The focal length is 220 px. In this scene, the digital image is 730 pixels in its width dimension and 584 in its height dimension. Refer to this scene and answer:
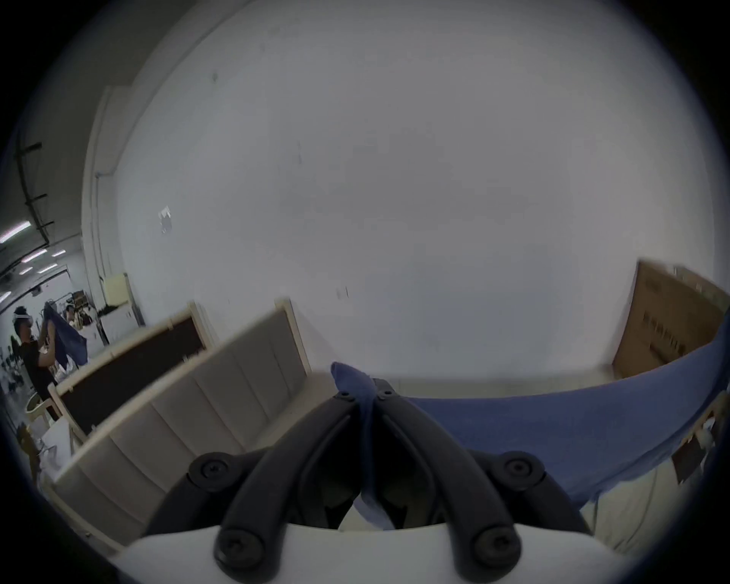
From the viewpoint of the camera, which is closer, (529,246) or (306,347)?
(529,246)

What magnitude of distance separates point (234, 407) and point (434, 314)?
0.761 metres

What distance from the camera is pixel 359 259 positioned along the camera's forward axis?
76.1 cm

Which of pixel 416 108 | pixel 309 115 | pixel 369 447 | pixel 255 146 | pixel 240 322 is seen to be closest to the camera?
pixel 369 447

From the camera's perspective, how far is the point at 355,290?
804mm

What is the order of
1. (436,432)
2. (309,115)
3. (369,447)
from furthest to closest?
(309,115) → (369,447) → (436,432)

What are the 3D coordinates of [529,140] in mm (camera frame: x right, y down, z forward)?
(525, -489, 443)

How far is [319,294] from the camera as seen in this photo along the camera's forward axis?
85.5cm

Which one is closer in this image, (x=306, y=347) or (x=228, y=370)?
(x=228, y=370)

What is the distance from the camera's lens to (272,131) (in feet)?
2.243

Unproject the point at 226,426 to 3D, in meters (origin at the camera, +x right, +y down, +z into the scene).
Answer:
(-0.445, 0.428, 0.512)

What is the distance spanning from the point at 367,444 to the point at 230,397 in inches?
27.36

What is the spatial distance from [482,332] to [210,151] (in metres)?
1.552

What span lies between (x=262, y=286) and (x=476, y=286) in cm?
89.4

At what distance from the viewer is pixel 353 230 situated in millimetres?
733

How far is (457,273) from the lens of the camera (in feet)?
2.205

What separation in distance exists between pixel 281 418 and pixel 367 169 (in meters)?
0.967

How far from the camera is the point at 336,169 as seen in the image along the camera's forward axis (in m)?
0.676

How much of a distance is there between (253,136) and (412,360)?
119.0 cm

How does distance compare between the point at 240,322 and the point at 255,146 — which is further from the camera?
the point at 240,322

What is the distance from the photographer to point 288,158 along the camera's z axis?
70.7 cm

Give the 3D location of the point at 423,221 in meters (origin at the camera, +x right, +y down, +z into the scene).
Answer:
(0.188, -0.230, 0.653)

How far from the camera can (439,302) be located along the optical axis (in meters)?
0.724
